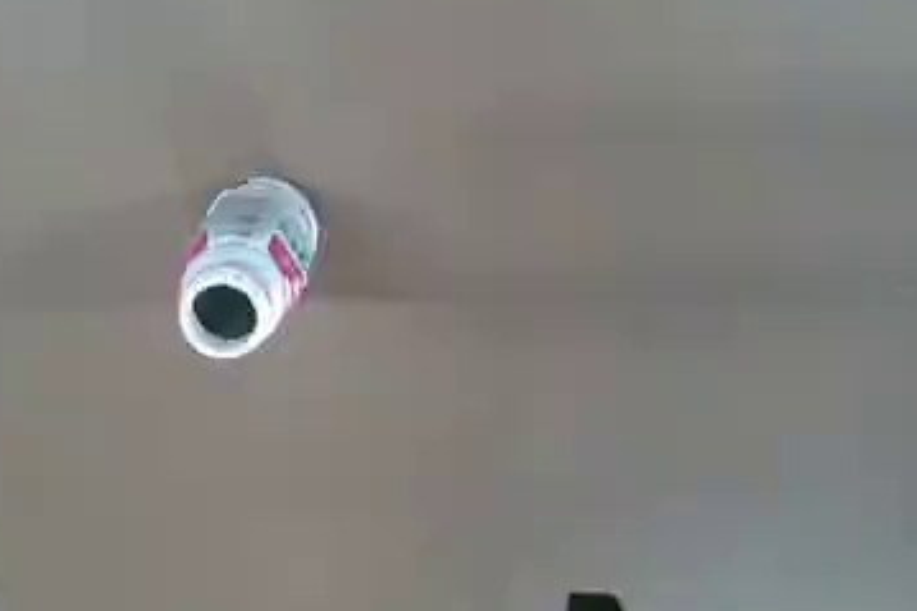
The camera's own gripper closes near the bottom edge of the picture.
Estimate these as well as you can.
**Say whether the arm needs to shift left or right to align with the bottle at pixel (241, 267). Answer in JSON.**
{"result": "left"}

